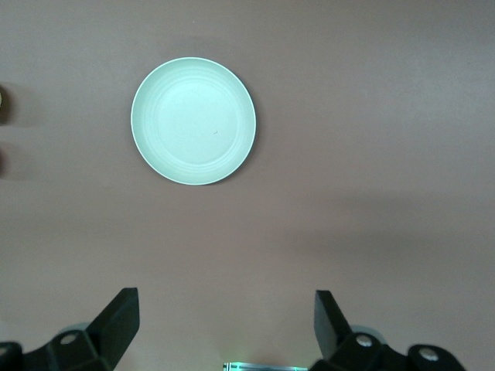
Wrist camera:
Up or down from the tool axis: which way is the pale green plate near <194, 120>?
up

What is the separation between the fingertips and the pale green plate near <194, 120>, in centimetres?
44 centimetres

